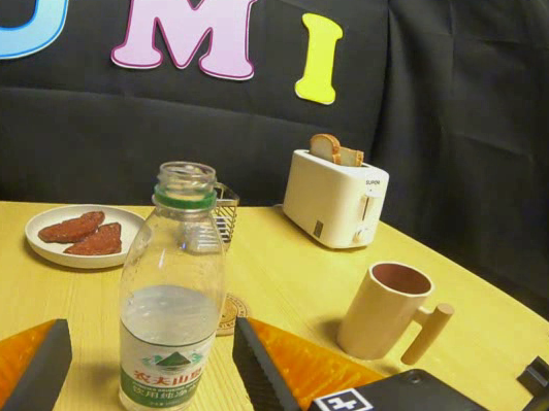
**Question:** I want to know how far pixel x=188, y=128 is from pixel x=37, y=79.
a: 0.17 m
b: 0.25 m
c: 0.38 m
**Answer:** c

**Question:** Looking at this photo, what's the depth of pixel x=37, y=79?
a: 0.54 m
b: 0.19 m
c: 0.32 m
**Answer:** a

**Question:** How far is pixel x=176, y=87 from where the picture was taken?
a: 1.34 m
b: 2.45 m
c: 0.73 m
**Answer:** c

